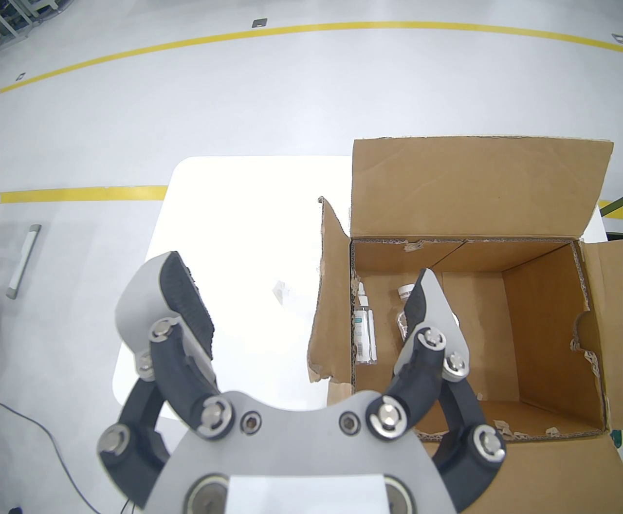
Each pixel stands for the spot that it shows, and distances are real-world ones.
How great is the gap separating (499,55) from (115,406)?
3003 millimetres

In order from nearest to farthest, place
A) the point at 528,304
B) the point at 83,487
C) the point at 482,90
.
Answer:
1. the point at 528,304
2. the point at 83,487
3. the point at 482,90

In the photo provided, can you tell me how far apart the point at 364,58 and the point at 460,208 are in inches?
69.87

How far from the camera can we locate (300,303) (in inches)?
18.15

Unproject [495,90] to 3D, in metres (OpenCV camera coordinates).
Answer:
(1.160, -1.028, 1.299)

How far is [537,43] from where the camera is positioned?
139.4 cm

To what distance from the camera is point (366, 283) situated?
1.490 feet

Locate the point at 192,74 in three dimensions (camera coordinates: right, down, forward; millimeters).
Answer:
(-826, -1365, 1629)

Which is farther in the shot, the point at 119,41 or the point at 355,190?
the point at 119,41

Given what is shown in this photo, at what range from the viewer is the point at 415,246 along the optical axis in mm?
325

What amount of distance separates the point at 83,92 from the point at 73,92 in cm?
13.7

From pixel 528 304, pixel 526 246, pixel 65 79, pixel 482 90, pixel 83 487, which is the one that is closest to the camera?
pixel 526 246

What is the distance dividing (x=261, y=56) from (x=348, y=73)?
667mm

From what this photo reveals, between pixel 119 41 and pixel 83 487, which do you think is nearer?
pixel 83 487

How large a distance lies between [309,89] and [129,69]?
61.40 inches

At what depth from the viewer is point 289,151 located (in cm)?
132.2

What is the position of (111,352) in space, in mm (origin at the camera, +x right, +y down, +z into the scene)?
(-943, 453, 1085)

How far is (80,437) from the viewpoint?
38.36 inches

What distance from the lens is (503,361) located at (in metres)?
0.38

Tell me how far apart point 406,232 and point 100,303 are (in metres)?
1.50

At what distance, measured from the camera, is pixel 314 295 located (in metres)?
0.46

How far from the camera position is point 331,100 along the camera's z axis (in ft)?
4.61

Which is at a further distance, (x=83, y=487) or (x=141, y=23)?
(x=141, y=23)
